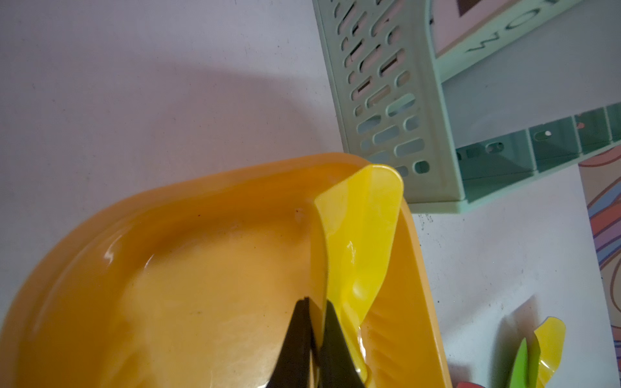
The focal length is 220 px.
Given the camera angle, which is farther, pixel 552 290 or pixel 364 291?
pixel 552 290

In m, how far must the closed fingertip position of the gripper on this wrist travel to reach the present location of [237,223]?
0.075

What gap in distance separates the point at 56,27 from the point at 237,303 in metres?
0.178

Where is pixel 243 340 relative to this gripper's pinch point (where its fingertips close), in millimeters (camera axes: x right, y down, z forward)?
(-44, 40, 45)

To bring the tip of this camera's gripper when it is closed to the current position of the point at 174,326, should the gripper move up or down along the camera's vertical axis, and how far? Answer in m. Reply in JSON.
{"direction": "down", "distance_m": 0.023}

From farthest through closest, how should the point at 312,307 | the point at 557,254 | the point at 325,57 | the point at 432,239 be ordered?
the point at 557,254, the point at 432,239, the point at 325,57, the point at 312,307

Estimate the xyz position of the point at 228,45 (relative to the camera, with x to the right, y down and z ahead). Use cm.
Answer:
(-5.9, -9.7, 15.4)

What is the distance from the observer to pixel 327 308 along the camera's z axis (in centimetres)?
7.7

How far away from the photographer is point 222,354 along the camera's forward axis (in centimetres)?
13.5

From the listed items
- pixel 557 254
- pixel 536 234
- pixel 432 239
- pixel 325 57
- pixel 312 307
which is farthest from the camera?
pixel 557 254

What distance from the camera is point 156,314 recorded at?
0.122m

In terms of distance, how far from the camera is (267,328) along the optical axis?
0.147 m

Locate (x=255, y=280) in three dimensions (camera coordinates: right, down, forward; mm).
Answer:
(-38, 56, 146)

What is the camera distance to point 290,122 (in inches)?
6.67

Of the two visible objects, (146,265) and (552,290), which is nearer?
(146,265)

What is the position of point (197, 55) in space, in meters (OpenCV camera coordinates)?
(-0.077, -0.085, 0.146)

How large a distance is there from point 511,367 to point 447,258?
0.561 feet

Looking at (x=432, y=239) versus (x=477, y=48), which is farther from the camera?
(x=432, y=239)

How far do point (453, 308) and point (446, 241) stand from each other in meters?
0.067

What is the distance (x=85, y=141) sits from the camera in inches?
4.68

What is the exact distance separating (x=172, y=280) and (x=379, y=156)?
15.0 centimetres

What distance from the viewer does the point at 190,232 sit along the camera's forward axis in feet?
0.435

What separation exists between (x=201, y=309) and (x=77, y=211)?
0.083 m

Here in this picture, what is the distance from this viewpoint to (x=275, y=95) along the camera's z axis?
16.6 cm

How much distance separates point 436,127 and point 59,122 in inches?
7.85

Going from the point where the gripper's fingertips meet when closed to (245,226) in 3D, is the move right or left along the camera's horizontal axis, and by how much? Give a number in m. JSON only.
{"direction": "left", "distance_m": 0.044}

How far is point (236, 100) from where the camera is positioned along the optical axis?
6.04 inches
